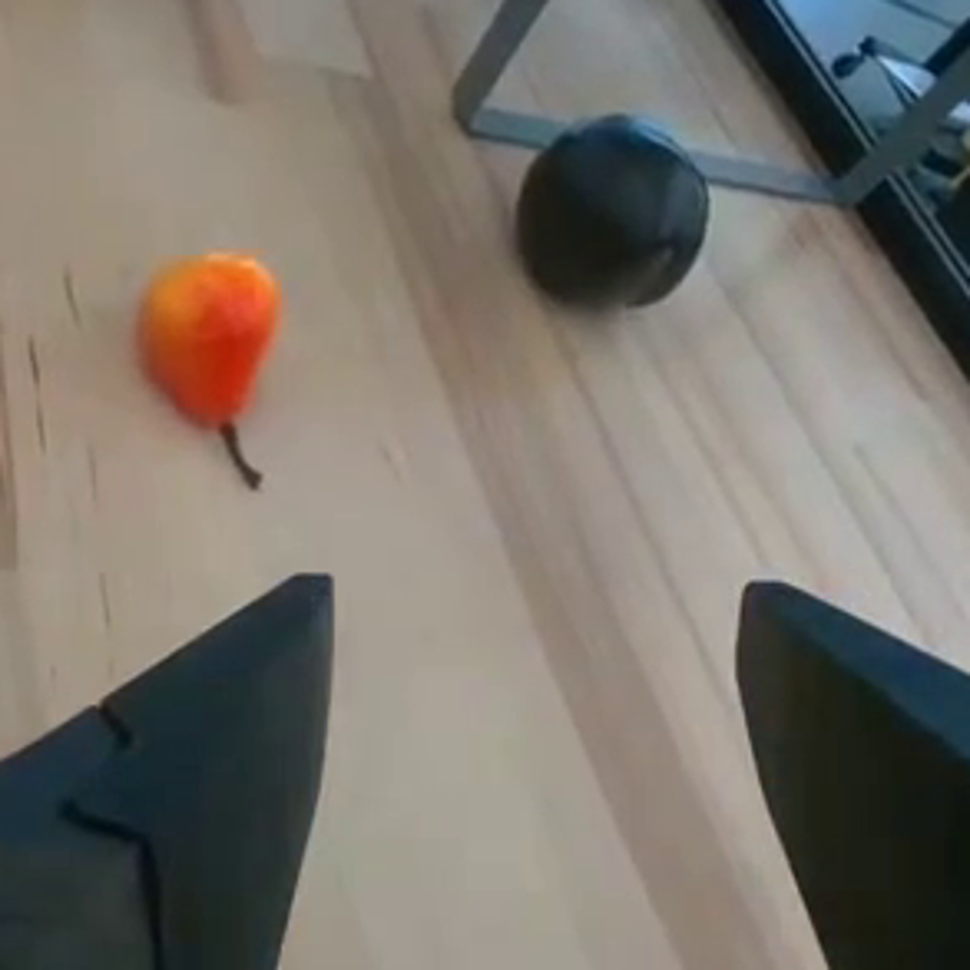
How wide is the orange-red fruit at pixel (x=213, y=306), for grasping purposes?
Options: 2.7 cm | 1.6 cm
2.7 cm

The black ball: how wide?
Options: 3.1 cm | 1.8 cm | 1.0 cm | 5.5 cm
5.5 cm

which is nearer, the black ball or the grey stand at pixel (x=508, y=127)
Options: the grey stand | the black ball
the black ball

